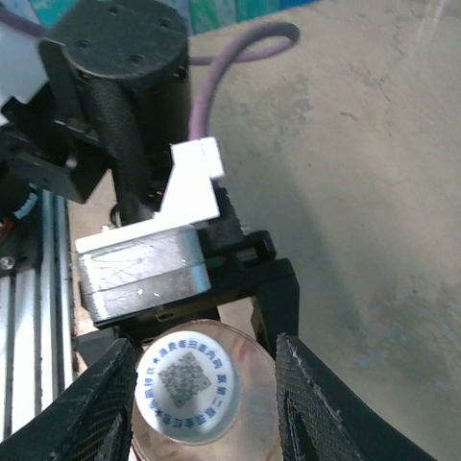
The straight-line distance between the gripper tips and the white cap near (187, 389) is 2 cm.
